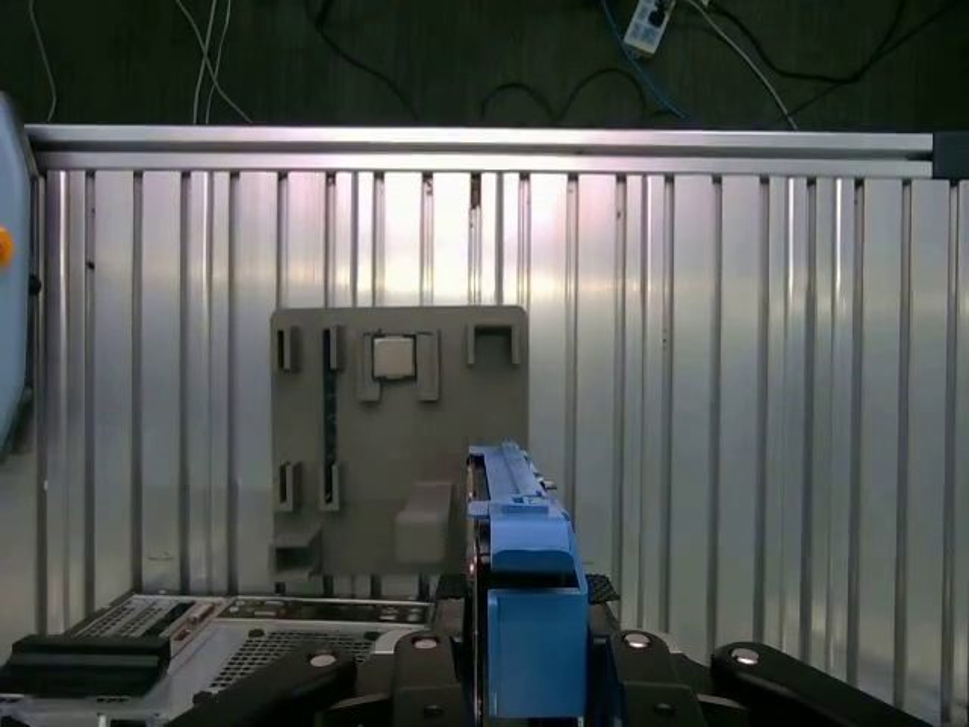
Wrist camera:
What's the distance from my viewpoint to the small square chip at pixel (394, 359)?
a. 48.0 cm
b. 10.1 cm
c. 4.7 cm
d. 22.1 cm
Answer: a
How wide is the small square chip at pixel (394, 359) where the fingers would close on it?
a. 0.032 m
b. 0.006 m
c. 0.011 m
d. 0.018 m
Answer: a
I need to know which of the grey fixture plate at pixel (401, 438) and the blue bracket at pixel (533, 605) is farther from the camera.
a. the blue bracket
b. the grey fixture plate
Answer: b
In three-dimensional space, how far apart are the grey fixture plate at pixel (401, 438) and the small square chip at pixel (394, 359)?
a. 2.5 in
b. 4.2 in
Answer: a
